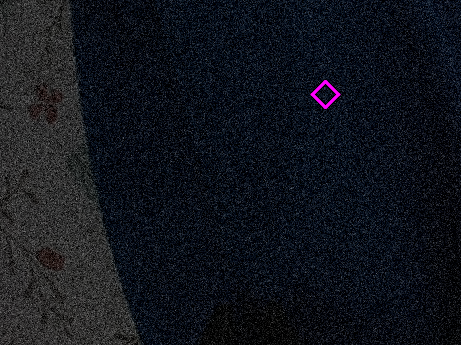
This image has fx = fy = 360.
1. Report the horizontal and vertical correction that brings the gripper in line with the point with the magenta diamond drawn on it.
0.024 metres right; 0.052 metres up
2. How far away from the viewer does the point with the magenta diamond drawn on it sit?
0.108 metres
